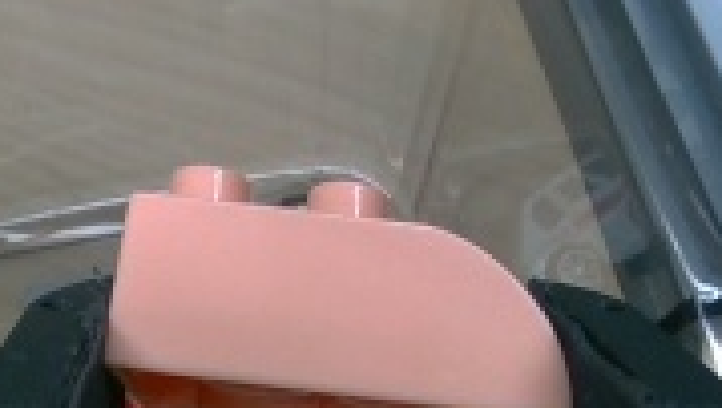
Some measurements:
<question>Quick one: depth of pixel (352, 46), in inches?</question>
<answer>Approximately 9.8 in.</answer>
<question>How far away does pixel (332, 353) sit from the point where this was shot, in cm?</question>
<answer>It's about 9.3 cm away.</answer>
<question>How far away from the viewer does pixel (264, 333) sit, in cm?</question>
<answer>Approximately 9.3 cm.</answer>
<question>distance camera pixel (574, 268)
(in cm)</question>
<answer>Pixel (574, 268) sits about 17.2 cm away.</answer>
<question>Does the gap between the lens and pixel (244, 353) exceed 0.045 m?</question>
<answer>Yes</answer>
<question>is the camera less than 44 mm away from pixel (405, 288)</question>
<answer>No</answer>
